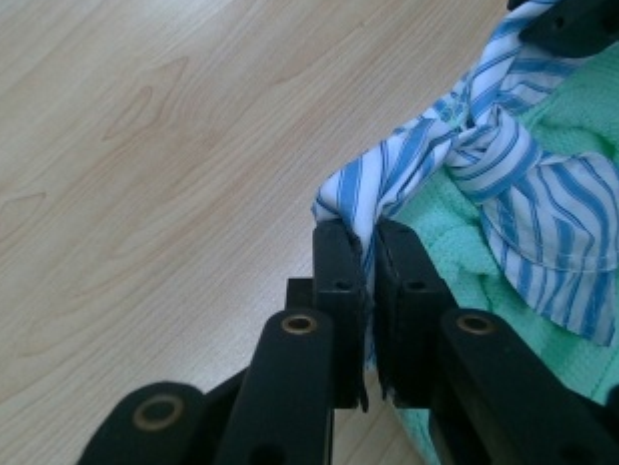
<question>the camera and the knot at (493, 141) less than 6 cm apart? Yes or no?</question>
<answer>No.</answer>
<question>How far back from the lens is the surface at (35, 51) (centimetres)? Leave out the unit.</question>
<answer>23.4</answer>
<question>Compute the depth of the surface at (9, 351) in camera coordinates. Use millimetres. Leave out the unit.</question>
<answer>184</answer>
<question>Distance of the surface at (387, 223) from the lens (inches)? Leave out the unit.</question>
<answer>3.7</answer>
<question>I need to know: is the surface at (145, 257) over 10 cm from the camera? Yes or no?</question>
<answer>Yes.</answer>
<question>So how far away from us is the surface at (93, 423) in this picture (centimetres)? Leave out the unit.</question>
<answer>17.3</answer>
